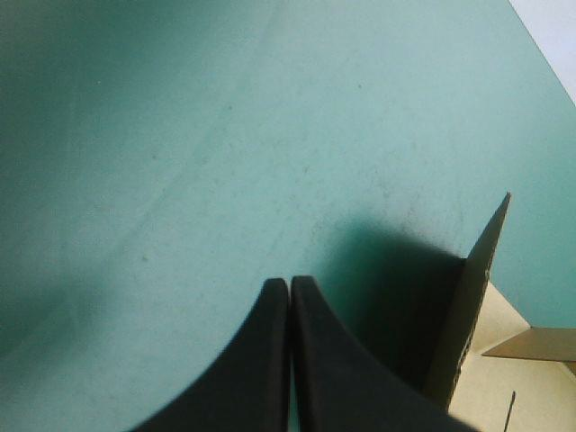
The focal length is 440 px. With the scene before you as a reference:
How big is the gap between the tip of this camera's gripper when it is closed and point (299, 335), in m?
0.029

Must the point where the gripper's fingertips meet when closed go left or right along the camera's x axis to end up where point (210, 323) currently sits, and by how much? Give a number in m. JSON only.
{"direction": "left", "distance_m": 0.037}

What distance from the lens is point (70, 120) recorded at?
0.194 metres

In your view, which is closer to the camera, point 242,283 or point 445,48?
point 242,283

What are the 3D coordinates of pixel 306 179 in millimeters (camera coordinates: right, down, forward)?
(13, -8, 258)

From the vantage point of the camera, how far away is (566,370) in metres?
0.367

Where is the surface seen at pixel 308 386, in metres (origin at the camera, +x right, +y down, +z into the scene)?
(0.004, 0.032, 0.073)

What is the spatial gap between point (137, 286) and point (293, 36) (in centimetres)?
17.1

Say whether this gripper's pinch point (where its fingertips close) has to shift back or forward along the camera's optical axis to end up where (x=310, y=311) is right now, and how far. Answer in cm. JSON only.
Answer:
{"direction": "back", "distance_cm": 2.4}

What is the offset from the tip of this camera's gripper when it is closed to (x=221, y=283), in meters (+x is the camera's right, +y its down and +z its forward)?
(-0.033, 0.013, 0.100)

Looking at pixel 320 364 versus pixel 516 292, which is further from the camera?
pixel 516 292

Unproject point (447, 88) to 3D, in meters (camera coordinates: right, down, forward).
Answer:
(0.128, -0.083, 0.351)

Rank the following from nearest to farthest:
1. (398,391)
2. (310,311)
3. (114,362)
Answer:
(398,391), (310,311), (114,362)

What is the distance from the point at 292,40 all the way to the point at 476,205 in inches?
7.61

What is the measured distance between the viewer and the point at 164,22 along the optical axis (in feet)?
0.744

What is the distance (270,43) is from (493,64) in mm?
238

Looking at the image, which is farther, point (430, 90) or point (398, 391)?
point (430, 90)

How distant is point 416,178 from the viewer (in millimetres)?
313

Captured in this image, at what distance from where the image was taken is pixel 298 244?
248 millimetres

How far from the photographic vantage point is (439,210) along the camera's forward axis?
0.323 m

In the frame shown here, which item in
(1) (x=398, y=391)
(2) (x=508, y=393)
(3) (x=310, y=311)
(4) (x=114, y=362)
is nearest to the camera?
(1) (x=398, y=391)

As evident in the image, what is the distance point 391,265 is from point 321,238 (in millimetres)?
59

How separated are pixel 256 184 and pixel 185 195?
1.57 inches

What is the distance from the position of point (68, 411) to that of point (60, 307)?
0.041 m

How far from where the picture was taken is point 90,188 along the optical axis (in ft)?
0.638

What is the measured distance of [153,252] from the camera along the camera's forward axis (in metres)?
0.205

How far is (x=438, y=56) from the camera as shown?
35.2 centimetres
